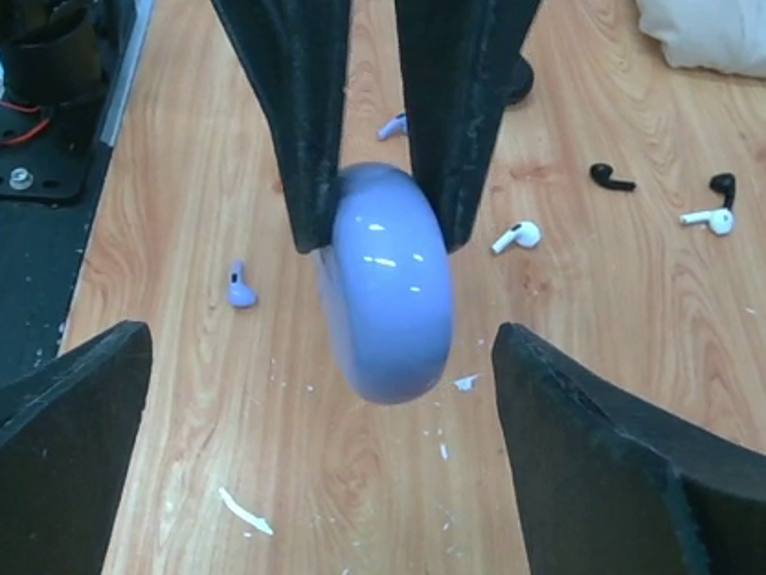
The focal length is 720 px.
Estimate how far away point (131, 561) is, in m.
0.335
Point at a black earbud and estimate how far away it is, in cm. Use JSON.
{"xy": [603, 173], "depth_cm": 48.7}
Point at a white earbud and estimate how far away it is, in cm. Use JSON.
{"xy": [526, 234], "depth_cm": 45.0}
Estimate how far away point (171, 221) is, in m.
0.447
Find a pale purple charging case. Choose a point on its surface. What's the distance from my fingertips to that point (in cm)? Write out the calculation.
Where the fingertips would meet: at (319, 341), depth ≈ 14.9 cm
Pale purple charging case: at (383, 270), depth ≈ 12.6 cm
Ahead = object depth - fingertip depth = 12.6 - 14.9 = -2.3 cm
Right of the fingertips ≈ 1.2 cm
Down from the fingertips ≈ -1.5 cm
Straight-line distance = sqrt(ahead^2 + right^2 + down^2) = sqrt((-2.3)^2 + 1.2^2 + (-1.5)^2) = 3.0 cm
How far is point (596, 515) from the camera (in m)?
0.090
